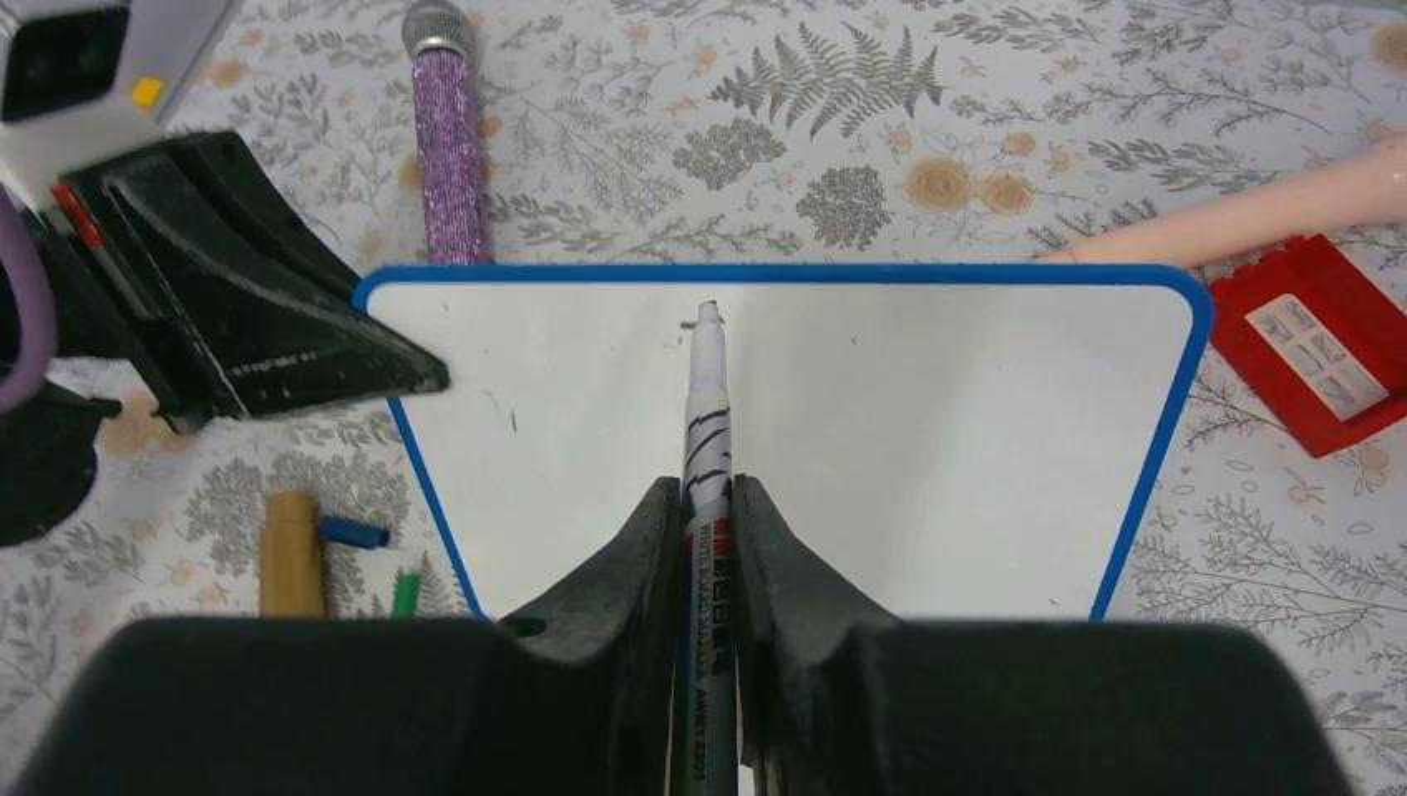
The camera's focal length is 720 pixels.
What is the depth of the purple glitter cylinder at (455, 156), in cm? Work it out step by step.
Real span ~ 3.8 cm
Edge pixels: (420, 160), (480, 154)
Span in the image = sqrt((480 - 420)**2 + (160 - 154)**2) = 60 px
Depth = focal length * real span / span in the image = 720 * 3.8 / 60 = 45.6 cm
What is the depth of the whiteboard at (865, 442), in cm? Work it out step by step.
Real span ~ 29.8 cm
Edge pixels: (407, 442), (1167, 442)
Span in the image = 1167 - 407 = 760 px
Depth = focal length * real span / span in the image = 720 * 29.8 / 760 = 28.2 cm
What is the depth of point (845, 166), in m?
0.465
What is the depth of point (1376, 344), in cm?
36.9
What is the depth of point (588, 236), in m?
0.477
